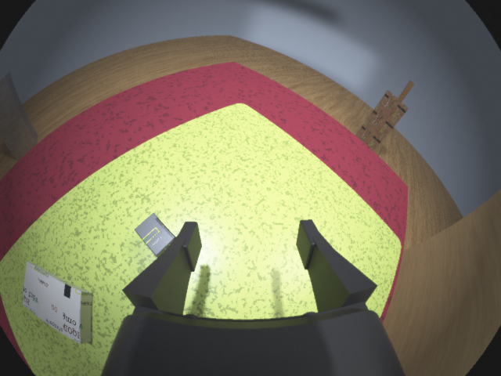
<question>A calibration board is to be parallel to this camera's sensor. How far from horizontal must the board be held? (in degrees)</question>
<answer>About 36 degrees</answer>
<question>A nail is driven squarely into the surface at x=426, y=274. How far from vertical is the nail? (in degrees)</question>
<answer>About 90 degrees</answer>
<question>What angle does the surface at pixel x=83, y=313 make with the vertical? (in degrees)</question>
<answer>About 2 degrees</answer>
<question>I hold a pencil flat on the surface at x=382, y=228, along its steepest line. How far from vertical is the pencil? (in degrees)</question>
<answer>About 90 degrees</answer>
